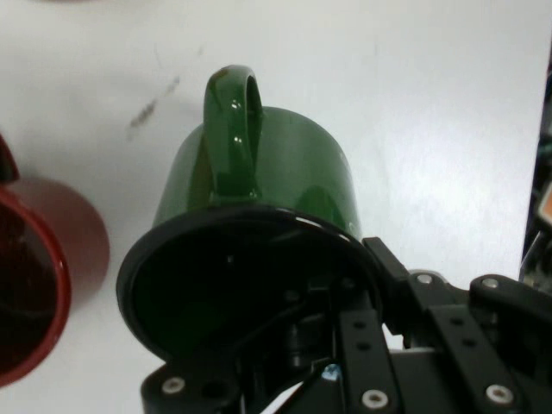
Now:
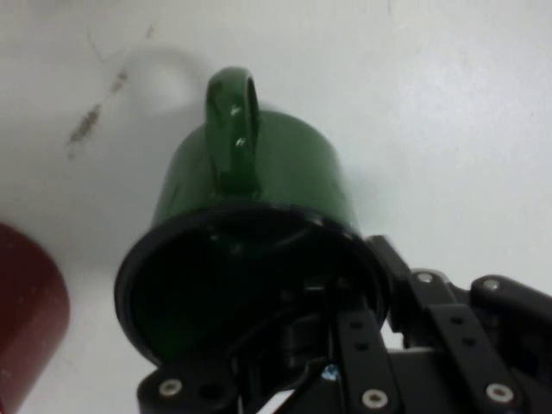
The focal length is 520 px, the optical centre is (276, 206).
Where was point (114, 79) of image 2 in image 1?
[169, 83]
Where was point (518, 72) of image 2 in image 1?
[468, 99]
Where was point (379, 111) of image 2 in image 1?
[365, 121]
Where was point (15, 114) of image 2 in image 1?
[91, 102]
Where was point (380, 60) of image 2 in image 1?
[367, 83]
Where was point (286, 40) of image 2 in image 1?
[299, 64]
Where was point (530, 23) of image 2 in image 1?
[476, 64]
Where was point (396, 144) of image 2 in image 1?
[377, 147]
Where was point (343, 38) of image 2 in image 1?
[340, 66]
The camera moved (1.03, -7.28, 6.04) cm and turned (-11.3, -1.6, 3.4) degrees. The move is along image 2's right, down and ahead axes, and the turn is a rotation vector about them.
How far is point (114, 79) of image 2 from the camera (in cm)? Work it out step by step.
Same point in image 1: (169, 83)
Lens distortion: small
Corrected for the turn = (169, 83) rotated by (11.3, 1.6, -3.4) degrees = (167, -24)
Disparity in y = -24 - 79 = -103 px
Pixels from centre = -24 - 206 = -230 px
Depth = (focal length × move down - pixels from centre × move ahead) / disparity = (520 × (-7.28) - (-230) × 6.04) / (-103) = (-3785.6 - (-1389.2)) / (-103) = -2396.4 / (-103) = 23.3 cm
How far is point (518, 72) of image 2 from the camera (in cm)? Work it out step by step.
Same point in image 1: (468, 99)
Lens distortion: small
Corrected for the turn = (468, 99) rotated by (11.3, 1.6, -3.4) degrees = (488, -29)
Disparity in y = -29 - 72 = -101 px
Pixels from centre = -29 - 206 = -235 px
Depth = (focal length × move down - pixels from centre × move ahead) / disparity = (520 × (-7.28) - (-235) × 6.04) / (-101) = (-3785.6 - (-1419.4)) / (-101) = -2366.2 / (-101) = 23.4 cm
